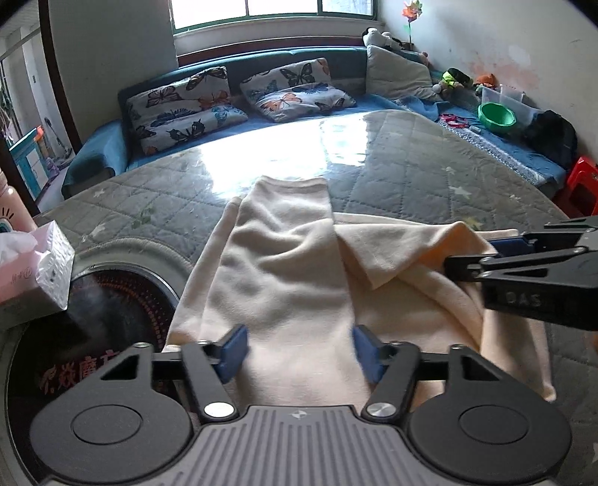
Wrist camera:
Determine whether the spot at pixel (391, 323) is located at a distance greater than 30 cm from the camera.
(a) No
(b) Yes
a
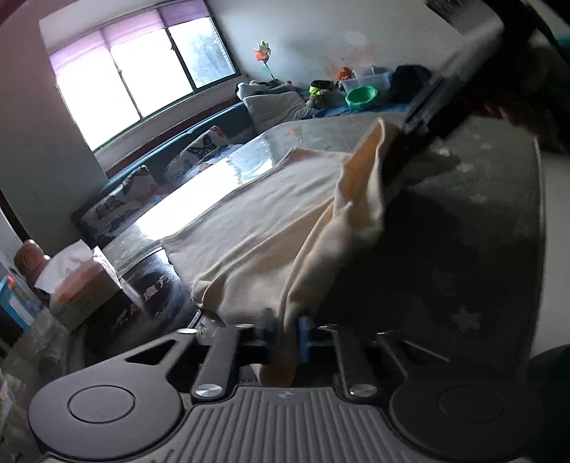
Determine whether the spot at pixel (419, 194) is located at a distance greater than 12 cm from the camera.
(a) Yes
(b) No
a
